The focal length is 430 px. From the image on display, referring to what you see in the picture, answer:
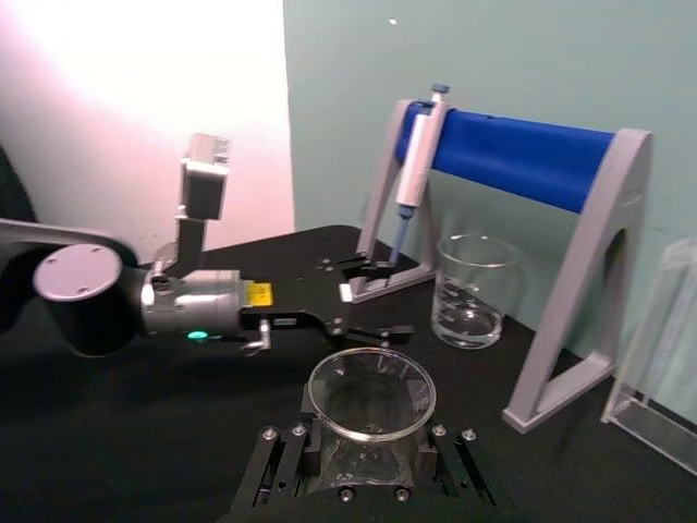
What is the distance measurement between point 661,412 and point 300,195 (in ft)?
2.86

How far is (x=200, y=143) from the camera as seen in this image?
0.26 metres

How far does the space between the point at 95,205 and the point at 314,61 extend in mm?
563

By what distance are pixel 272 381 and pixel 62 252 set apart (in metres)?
0.24

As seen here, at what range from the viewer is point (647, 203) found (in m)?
0.41

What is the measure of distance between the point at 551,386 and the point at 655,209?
0.20 m

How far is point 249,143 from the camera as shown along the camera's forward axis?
1.03 meters

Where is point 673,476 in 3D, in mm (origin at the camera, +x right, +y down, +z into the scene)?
(279, 183, 362)

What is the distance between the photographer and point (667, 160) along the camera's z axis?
391 millimetres

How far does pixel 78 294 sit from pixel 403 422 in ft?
0.84

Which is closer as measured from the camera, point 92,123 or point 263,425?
point 263,425

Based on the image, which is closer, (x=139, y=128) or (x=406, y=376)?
(x=406, y=376)

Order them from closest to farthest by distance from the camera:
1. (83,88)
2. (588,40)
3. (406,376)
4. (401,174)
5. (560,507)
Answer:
1. (406,376)
2. (560,507)
3. (588,40)
4. (401,174)
5. (83,88)

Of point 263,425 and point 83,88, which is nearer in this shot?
point 263,425

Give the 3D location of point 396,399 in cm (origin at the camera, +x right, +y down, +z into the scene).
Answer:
(2.0, 5.5, 17.2)

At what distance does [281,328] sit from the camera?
37.4 centimetres

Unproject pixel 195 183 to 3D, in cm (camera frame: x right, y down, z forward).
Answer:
(-8.9, -4.6, 25.4)

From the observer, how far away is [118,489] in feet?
1.13

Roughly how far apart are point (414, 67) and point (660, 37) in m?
0.34

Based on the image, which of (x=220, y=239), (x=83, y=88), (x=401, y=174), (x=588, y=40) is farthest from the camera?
(x=220, y=239)

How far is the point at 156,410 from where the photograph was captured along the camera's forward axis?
1.389 ft

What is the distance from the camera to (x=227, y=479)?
0.35 metres

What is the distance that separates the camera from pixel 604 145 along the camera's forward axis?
13.67 inches
